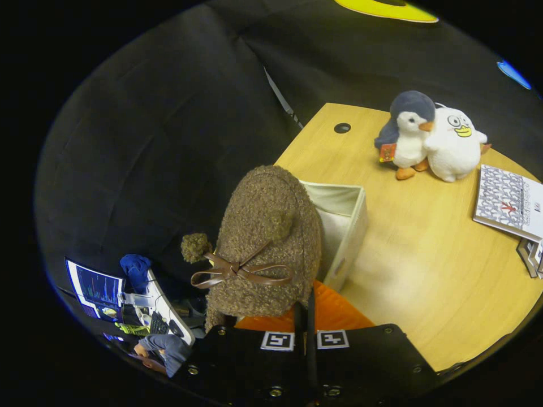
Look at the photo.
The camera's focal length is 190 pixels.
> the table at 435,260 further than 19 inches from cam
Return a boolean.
False
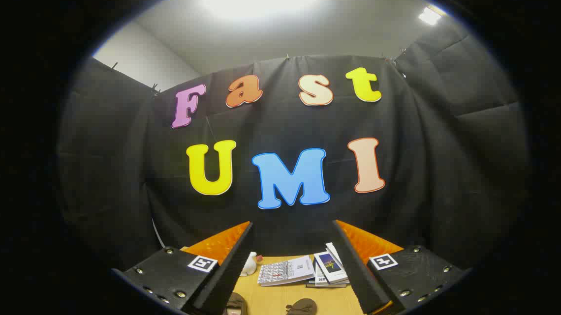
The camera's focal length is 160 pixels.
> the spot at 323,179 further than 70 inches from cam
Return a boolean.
False
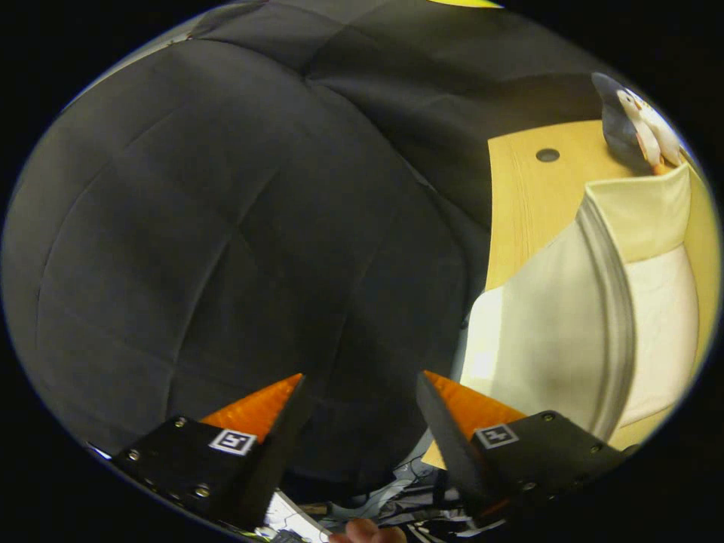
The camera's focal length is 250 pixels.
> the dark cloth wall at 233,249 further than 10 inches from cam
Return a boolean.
True
